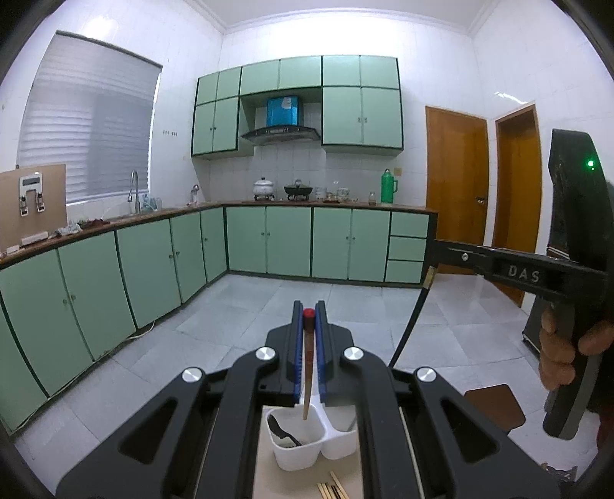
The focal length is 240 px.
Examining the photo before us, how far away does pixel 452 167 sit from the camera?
2.25m

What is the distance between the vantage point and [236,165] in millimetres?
2760

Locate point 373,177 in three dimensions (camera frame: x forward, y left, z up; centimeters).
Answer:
(248.3, -72.4, 83.4)

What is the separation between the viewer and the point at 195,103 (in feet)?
7.21

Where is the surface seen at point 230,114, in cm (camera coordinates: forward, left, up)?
(217.2, 85.2, 150.2)

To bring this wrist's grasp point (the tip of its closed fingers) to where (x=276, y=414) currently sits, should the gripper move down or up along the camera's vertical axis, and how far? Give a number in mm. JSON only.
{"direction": "down", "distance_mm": 187}

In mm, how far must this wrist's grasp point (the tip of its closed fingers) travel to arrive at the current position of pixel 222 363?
1272

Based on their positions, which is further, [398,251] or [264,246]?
[264,246]

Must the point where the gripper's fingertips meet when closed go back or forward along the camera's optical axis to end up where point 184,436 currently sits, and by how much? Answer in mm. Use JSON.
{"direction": "back", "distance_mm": 90}

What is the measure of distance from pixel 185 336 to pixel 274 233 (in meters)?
1.32

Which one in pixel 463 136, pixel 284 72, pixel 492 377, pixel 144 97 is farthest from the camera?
pixel 463 136

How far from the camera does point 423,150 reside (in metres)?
2.28

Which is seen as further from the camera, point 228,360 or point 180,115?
point 180,115

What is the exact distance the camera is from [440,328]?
147.7cm

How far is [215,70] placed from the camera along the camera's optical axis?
2.37 metres

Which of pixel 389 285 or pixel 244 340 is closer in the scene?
pixel 244 340

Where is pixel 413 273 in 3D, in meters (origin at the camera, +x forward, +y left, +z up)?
(2.122, -1.021, -0.216)

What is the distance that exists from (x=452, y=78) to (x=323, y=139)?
1.98 meters

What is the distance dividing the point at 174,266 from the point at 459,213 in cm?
299.3

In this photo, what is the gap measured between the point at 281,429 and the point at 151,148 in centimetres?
245.5

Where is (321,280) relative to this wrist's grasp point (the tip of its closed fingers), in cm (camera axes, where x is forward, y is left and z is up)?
(223.2, -12.6, -25.8)

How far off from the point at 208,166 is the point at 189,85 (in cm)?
114.8

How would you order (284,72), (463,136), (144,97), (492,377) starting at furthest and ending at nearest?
(463,136) > (284,72) > (144,97) > (492,377)

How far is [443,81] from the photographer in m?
1.95

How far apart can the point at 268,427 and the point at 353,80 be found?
99.68 inches

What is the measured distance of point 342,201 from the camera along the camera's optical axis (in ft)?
7.19

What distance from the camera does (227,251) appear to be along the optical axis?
8.111 feet
